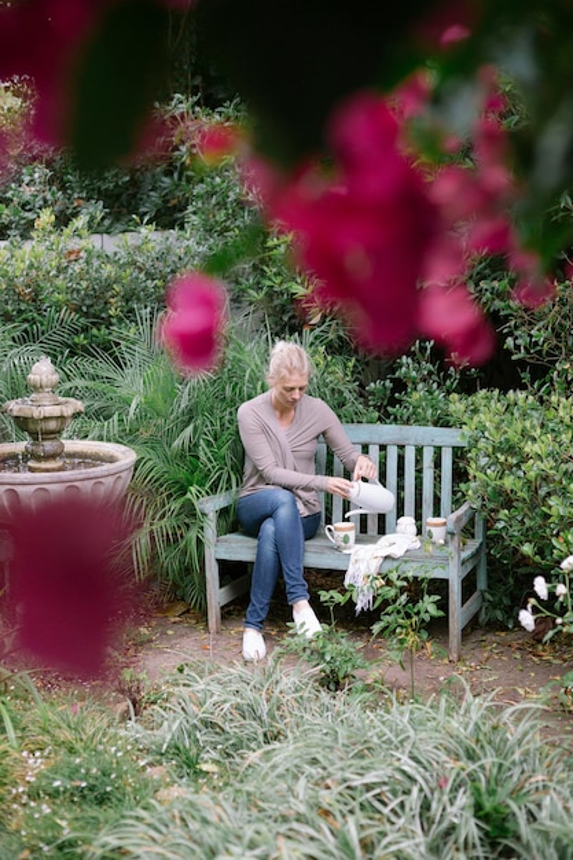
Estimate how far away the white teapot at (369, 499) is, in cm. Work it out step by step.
Endpoints: (349, 497), (394, 497)
Physical span ≈ 18.8 cm
Span in pixels = 394 - 349 = 45 px
Focal length ≈ 1030 px
Distance = focal length × physical span / span in pixels = 1030 × 18.8 / 45 = 430.3 cm
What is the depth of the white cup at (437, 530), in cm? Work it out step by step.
Endpoints: (437, 517), (437, 546)
Physical span ≈ 11.8 cm
Span in pixels = 546 - 517 = 29 px
Distance = focal length × physical span / span in pixels = 1030 × 11.8 / 29 = 419.1 cm
